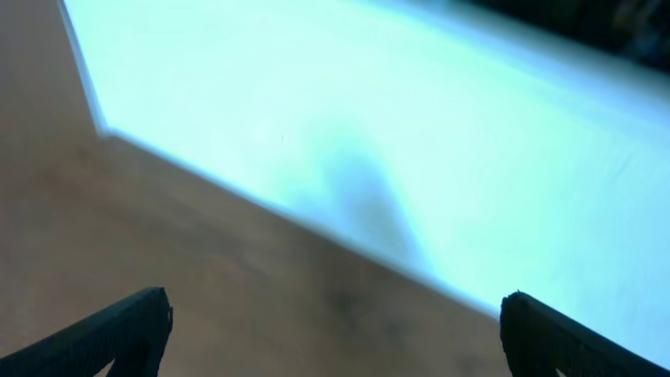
Of point 384,283 and point 631,265, the camera is closer to point 631,265.
Comparing how far point 518,31 and point 181,260 are from the camera, the nearer is point 518,31.
The direct distance between point 103,217 and point 412,122 works out to 19.2 inches.
